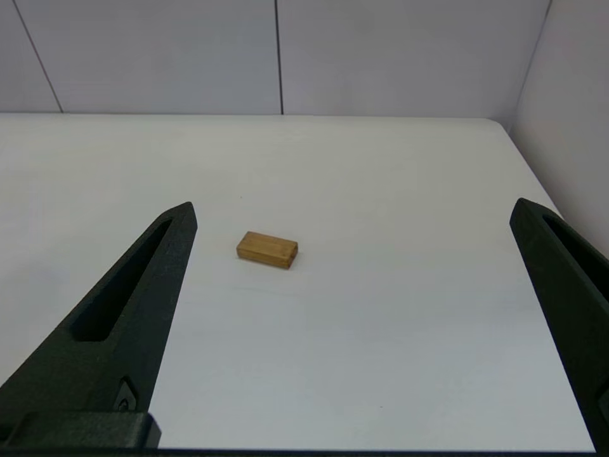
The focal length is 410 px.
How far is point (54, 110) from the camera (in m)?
0.689
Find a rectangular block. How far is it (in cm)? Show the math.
Position in the image: (261, 248)
Opposite edges: (239, 243), (295, 256)
Span in the image = √((295 − 239)² + (256 − 243)²) = 57 px
Real span ≈ 5.9 cm
Distance = focal length × real span / span in the image = 410 × 5.9 / 57 = 42.4 cm
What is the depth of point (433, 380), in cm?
30.7
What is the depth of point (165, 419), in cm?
28.3
